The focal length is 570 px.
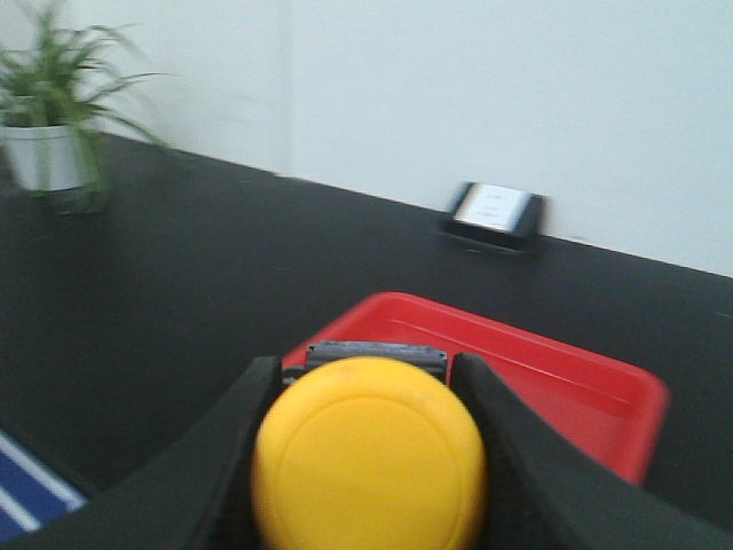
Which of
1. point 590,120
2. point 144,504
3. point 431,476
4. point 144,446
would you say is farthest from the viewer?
point 590,120

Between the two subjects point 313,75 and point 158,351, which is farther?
point 313,75

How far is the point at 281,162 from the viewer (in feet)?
4.208

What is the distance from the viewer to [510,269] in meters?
0.850

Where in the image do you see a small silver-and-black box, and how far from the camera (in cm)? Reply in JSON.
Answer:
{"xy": [495, 211], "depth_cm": 94.4}

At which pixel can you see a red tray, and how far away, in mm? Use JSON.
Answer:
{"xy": [561, 384], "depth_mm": 599}

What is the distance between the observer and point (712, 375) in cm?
61.6

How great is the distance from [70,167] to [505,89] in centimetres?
86.9

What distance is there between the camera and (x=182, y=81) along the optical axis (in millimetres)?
1383

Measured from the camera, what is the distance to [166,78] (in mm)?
1412

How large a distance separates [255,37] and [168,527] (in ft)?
4.119

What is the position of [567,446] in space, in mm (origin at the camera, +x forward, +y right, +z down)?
(84, 30, 28)

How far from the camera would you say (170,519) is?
6.4 cm

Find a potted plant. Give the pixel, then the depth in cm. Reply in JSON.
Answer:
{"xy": [46, 138], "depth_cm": 111.1}

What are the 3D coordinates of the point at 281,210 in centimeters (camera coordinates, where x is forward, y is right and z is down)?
(107.9, -16.0, -8.8)

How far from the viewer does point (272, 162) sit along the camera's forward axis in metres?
1.300

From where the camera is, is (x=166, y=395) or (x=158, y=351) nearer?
(x=166, y=395)

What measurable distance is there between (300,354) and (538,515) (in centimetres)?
54.5

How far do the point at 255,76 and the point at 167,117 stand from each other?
13.85 inches

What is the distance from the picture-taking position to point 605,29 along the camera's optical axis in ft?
2.652
